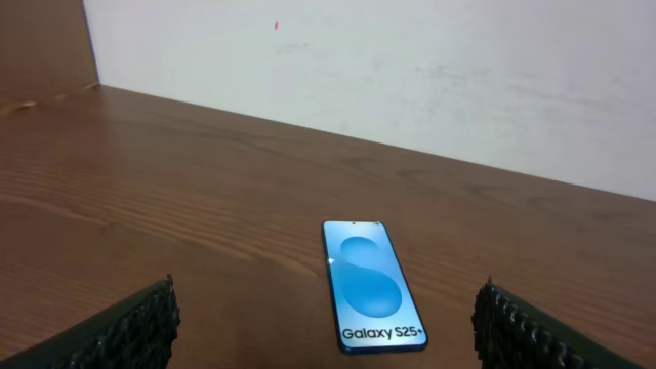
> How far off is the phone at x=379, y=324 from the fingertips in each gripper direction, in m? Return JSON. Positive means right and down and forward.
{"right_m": 0.041, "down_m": 0.152, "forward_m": 0.126}
